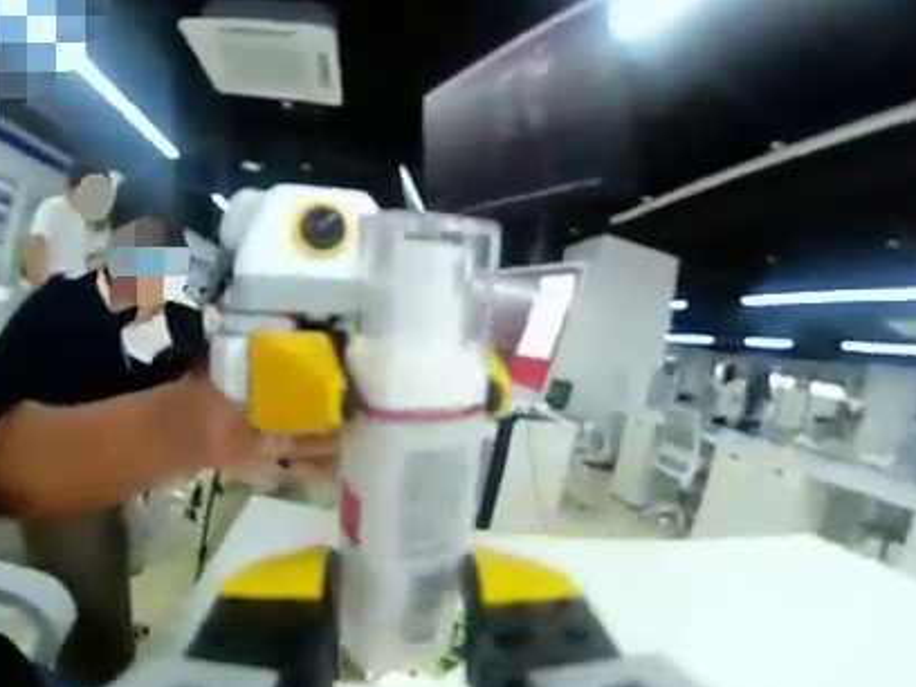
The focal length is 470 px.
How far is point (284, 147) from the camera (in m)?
4.184
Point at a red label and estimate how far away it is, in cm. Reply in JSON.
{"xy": [351, 530], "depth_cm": 11.1}
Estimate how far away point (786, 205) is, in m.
2.763
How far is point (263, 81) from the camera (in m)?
2.719
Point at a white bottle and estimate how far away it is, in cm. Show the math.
Position in the image: (411, 456)
Endpoints: (345, 439), (482, 448)
Span in the image = sqrt((482 - 345)^2 + (448 - 439)^2) = 137 px
Real span ≈ 3.2 cm
Depth = focal length * real span / span in the image = 470 * 3.2 / 137 = 11.0 cm
